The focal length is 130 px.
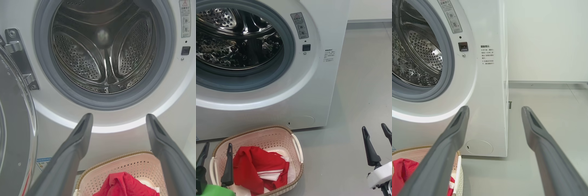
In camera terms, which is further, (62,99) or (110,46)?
(110,46)

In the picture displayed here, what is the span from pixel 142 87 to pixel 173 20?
0.17 m

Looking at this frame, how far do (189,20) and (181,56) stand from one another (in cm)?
8.2

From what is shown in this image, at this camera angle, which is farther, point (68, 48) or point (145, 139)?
point (68, 48)

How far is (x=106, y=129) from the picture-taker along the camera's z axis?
41.7 centimetres

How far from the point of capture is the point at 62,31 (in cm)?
65.2

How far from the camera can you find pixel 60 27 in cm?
64.3

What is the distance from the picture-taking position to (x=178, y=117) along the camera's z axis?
15.49 inches

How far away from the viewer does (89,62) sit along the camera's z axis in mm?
704

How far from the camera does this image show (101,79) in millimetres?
731

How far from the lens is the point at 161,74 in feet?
1.11

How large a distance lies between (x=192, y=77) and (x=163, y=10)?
0.19 m

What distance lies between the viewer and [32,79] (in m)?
0.35

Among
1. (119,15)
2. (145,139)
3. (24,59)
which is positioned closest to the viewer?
(24,59)

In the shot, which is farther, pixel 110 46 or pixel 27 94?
pixel 110 46

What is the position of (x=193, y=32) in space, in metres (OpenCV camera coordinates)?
(0.227, -0.159, 0.288)

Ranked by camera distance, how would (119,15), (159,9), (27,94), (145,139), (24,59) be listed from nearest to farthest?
(27,94), (159,9), (24,59), (145,139), (119,15)

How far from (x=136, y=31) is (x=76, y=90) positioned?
406 millimetres

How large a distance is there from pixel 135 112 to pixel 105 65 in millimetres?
376

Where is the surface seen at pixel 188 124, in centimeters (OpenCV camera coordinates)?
(31.7, 9.3, 41.5)

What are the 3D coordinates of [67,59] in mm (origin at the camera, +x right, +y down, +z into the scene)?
(-145, -190, 697)

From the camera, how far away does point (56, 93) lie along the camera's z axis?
37.2 cm

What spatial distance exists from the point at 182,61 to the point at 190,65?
0.03 metres
